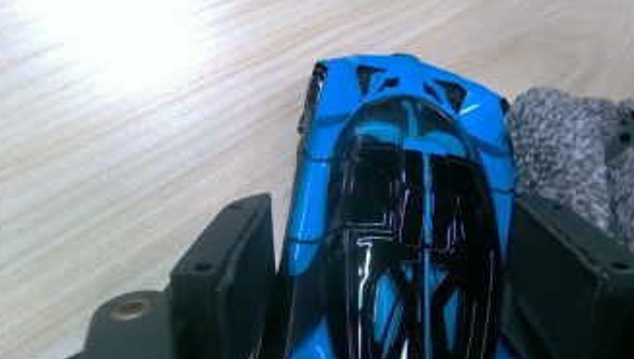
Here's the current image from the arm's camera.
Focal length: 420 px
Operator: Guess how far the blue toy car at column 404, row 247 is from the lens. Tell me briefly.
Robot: Its depth is about 8.2 centimeters.
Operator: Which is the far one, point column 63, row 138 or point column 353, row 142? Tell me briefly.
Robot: The more distant is point column 63, row 138.
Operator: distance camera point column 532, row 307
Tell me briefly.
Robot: Maybe 7.7 centimeters.
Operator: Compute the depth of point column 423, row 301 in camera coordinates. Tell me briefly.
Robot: That's 7.7 centimeters.
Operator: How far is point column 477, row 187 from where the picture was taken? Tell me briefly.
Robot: 9.3 centimeters from the camera.
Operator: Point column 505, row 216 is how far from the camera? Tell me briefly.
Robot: 9.4 centimeters, roughly.
